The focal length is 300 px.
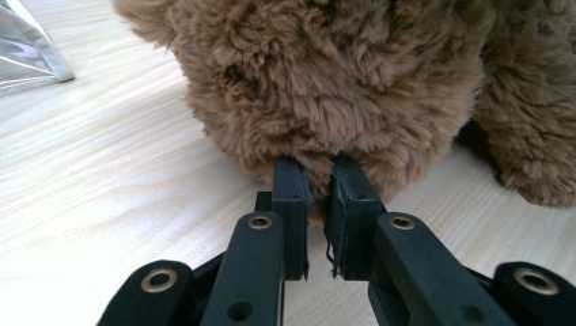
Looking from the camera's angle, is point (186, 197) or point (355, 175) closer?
point (355, 175)

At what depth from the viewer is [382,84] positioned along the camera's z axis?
9.9cm

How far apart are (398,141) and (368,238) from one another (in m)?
0.04

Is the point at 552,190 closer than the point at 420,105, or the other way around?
the point at 420,105

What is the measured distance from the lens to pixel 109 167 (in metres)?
0.16

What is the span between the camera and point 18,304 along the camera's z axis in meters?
0.11

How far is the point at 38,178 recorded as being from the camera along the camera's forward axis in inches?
5.89

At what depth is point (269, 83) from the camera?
86 mm

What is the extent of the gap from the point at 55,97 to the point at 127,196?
0.370 ft

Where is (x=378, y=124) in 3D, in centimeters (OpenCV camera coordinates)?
(2.8, -1.2, 9.2)

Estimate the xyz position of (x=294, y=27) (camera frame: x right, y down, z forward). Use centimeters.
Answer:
(0.2, -3.6, 7.8)

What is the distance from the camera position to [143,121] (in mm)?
185

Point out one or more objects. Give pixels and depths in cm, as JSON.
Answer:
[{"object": "brown plush toy", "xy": [326, 75], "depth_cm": 9.8}]

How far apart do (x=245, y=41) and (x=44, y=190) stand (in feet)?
0.44

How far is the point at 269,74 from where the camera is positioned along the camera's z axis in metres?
0.08

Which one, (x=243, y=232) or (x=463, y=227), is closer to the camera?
(x=243, y=232)

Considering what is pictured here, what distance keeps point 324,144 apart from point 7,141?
0.612 feet

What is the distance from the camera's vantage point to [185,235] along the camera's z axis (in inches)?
5.20
